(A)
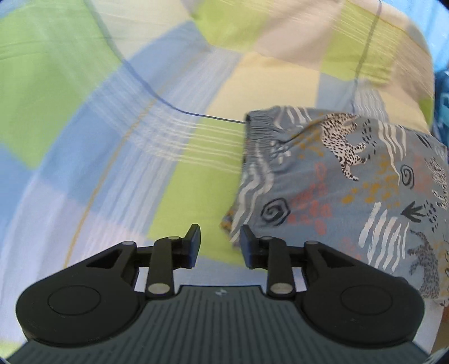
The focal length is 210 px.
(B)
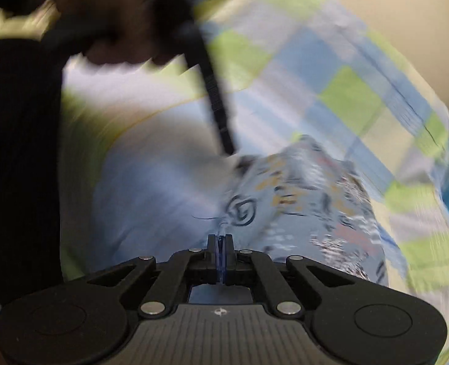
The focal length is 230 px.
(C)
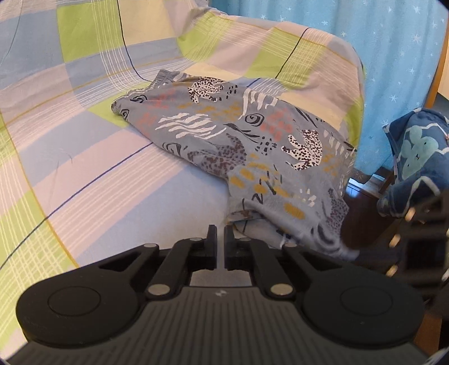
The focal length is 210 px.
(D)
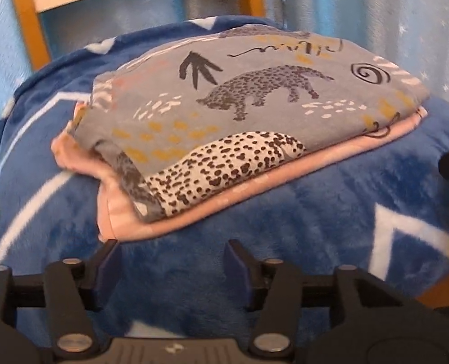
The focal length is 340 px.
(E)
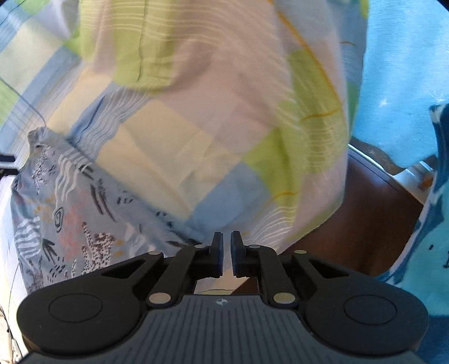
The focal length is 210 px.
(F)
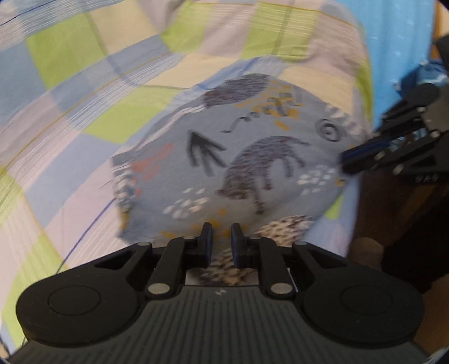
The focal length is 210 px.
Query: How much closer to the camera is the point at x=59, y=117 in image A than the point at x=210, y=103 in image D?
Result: 7.3 centimetres
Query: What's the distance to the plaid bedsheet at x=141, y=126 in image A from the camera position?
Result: 24.7 centimetres
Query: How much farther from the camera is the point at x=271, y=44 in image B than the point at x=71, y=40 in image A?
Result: 41.8 centimetres
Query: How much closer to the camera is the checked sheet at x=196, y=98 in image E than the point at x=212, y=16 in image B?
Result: 35.0 centimetres
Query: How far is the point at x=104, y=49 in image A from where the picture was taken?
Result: 18.5 centimetres
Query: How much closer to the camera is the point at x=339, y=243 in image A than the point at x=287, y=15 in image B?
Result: 35.8 centimetres
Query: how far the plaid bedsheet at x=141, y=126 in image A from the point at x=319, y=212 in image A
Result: 22.5 centimetres
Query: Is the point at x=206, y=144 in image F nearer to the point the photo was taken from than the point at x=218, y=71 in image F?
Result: yes
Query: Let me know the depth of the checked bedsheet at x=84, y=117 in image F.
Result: 35.6 centimetres
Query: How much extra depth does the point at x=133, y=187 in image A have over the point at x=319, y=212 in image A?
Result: 4.7 centimetres
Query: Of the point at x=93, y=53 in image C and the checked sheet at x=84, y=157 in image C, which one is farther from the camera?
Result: the point at x=93, y=53 in image C
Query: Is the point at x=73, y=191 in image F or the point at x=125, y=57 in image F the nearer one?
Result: the point at x=73, y=191 in image F
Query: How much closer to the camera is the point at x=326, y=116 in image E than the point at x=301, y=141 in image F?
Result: 4.0 centimetres
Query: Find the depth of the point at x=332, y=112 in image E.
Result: 16.7 centimetres
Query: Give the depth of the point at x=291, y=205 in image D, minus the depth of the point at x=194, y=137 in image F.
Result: -3.2 centimetres
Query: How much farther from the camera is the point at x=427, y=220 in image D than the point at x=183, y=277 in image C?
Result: 11.1 centimetres
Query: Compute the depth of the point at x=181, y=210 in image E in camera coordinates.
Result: 18.9 centimetres
